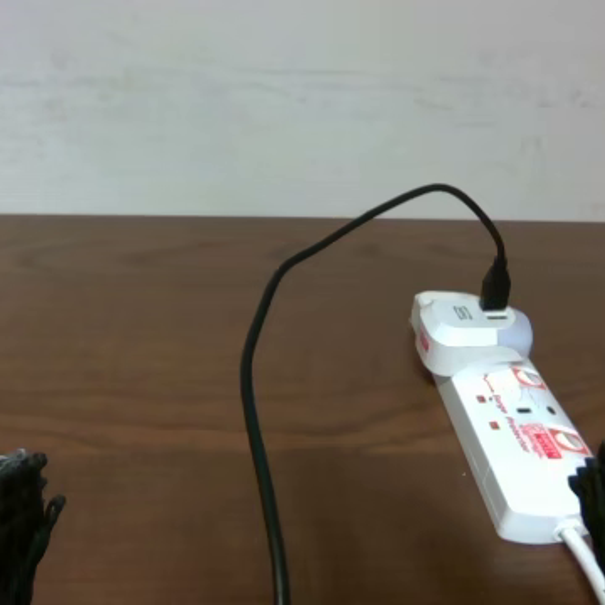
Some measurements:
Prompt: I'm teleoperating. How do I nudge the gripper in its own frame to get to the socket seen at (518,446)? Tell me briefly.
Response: Move 118mm right, 125mm down and 167mm forward.

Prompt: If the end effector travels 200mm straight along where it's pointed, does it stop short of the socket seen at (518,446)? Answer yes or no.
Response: no

